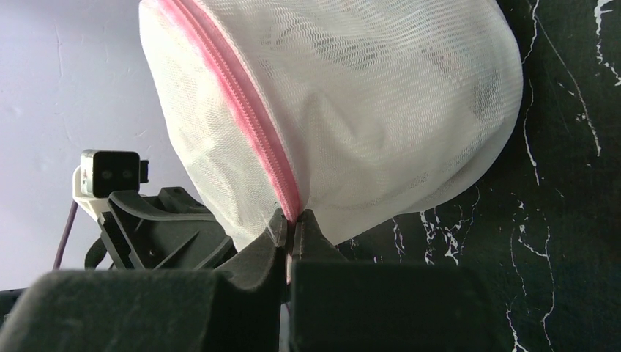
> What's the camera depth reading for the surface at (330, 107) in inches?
4.8
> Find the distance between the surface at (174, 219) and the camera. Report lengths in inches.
9.2
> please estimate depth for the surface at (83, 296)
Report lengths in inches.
1.2
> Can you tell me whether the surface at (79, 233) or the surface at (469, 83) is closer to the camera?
surface at (469, 83)
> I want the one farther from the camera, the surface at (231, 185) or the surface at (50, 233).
surface at (50, 233)
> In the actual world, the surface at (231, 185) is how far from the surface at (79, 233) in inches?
26.7
